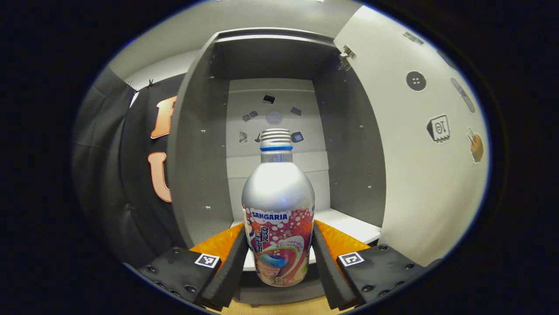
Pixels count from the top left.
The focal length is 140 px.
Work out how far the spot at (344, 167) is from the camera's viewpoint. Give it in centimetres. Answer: About 40.2cm.
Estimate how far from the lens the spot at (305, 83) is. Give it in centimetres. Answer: I'd estimate 53.9cm.
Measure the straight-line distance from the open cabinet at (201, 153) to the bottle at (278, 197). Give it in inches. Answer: Looks like 8.5in.
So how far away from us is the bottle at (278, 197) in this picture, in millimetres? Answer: Approximately 93mm.
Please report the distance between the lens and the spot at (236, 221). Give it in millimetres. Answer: It's roughly 418mm from the lens.
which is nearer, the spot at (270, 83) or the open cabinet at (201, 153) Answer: The open cabinet at (201, 153) is in front.
